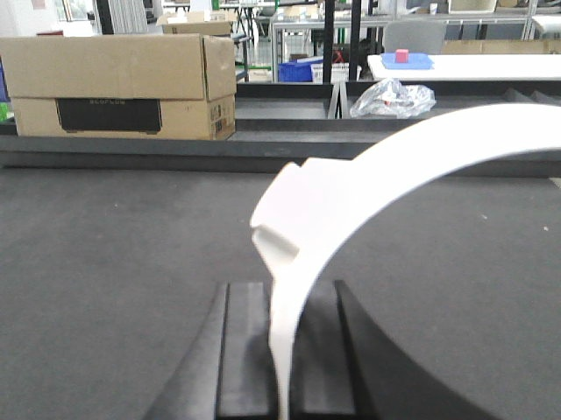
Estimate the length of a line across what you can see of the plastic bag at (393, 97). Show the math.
Physical size: about 26.4 cm
Opposite edges: (360, 97), (434, 99)
Size in the image = sqrt((434 - 360)^2 + (99 - 97)^2) = 74 px
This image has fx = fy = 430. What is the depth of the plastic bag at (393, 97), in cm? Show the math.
Depth = focal length * physical size / size in the image = 430 * 26.4 / 74 = 153.4 cm
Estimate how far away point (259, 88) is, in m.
1.805
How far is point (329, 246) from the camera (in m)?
0.093
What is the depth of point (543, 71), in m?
1.970
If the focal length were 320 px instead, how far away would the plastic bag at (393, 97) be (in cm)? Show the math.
Depth = focal length * physical size / size in the image = 320 * 26.4 / 74 = 114.2 cm
